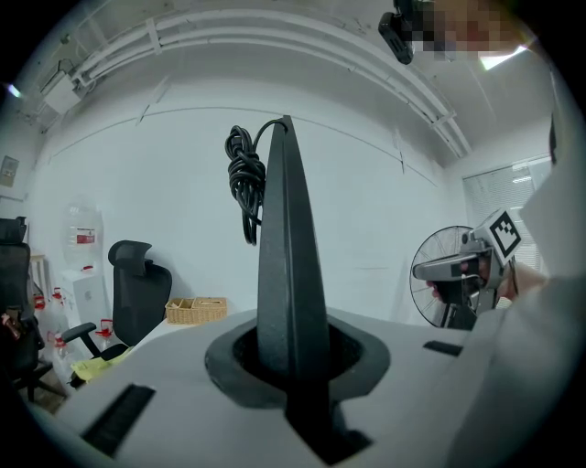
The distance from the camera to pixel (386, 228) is 56.3 cm.
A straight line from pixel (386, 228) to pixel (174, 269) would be 96.2 cm long.
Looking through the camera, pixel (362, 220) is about 54.8 cm away.
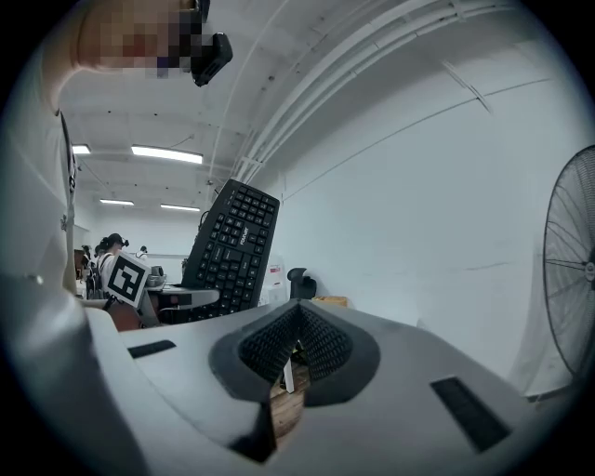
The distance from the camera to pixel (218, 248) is 25.9 cm.
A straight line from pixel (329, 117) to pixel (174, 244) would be 477.7 cm long.
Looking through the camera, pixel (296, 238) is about 177.4 cm away.
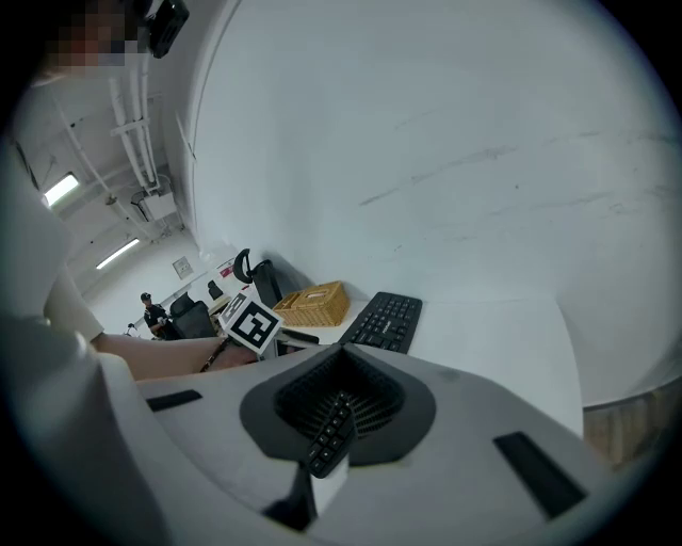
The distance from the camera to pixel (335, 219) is 44.7 cm.
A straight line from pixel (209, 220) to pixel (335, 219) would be 149.1 cm long.
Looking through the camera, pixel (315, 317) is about 53.3 cm away.
